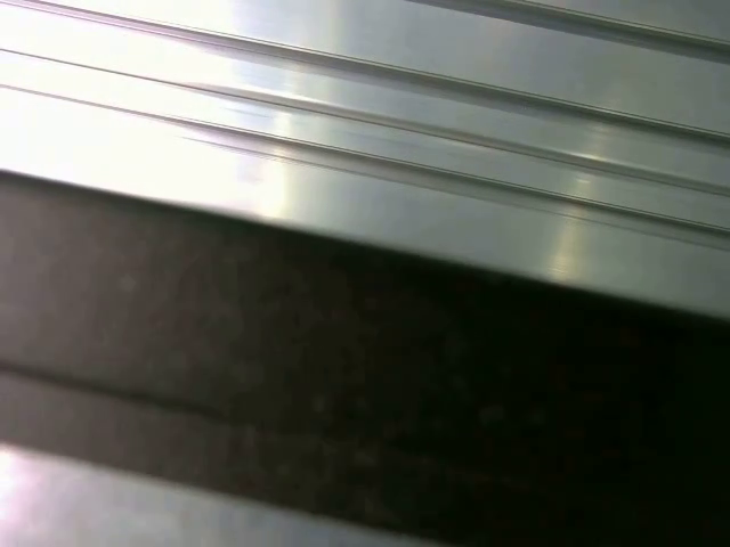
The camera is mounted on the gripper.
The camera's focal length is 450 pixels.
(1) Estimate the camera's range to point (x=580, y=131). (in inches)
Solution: 7.0 inches, roughly.
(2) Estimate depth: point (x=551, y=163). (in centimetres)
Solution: Close to 17.7 centimetres.
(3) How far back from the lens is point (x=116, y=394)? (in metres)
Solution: Looks like 0.178 metres.
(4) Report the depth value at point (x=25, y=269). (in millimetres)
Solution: About 182 millimetres from the camera.
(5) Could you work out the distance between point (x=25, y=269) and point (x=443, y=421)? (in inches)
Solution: Looks like 7.0 inches.
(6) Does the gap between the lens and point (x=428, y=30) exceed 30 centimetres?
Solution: No.
